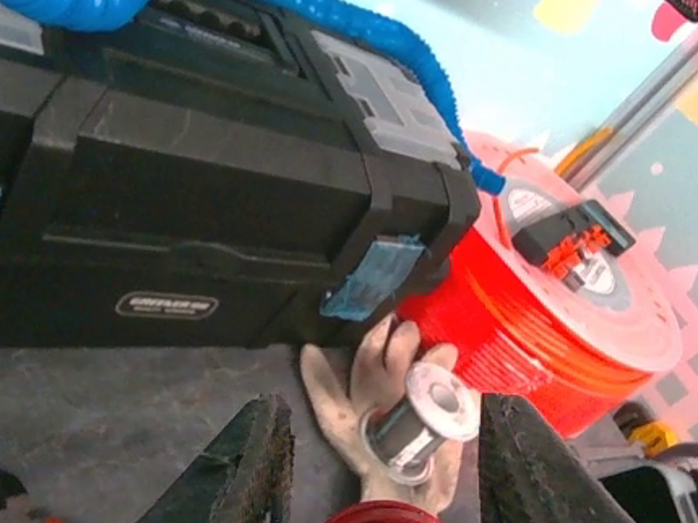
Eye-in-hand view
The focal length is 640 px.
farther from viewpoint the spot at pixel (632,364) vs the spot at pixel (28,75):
the spot at pixel (632,364)
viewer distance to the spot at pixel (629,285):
64.4 cm
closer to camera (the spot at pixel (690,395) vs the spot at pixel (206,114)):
the spot at pixel (206,114)
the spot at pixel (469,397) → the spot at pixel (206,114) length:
27.8 cm
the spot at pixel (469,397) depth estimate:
46.5 cm
